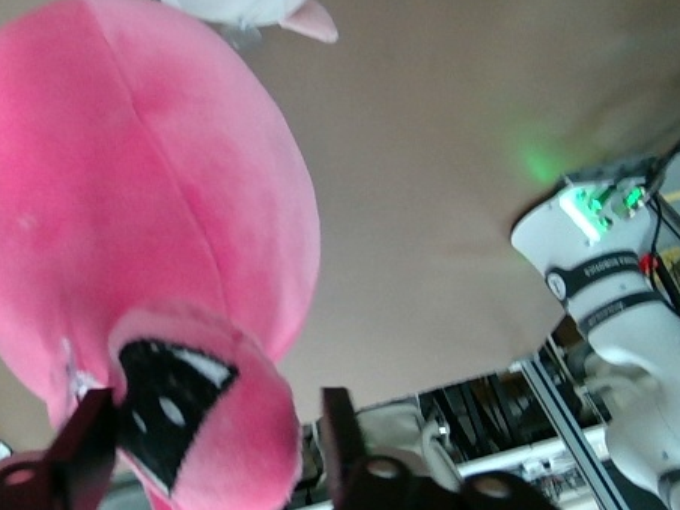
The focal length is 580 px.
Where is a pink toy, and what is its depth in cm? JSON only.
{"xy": [127, 224], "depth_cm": 17.1}
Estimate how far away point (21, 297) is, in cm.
17.1
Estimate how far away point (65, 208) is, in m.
0.174
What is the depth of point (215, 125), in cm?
18.6
